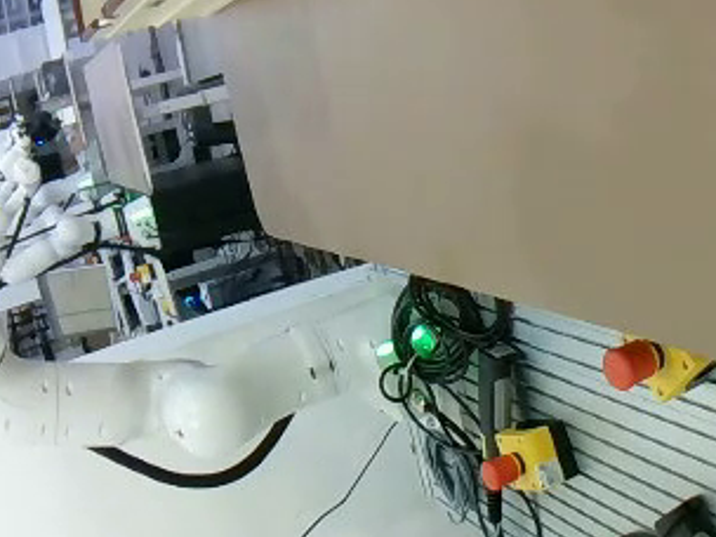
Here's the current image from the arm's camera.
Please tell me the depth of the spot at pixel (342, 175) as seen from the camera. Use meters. Approximately 1.031 m.
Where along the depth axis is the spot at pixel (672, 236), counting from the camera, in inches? Roughly 22.3 in from the viewpoint.
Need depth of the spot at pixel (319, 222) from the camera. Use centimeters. I'd estimate 116.8 cm.
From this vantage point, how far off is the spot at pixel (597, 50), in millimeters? That's 569 mm.
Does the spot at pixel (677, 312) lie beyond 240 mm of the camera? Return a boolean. True
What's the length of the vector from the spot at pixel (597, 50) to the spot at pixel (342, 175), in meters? 0.499 m
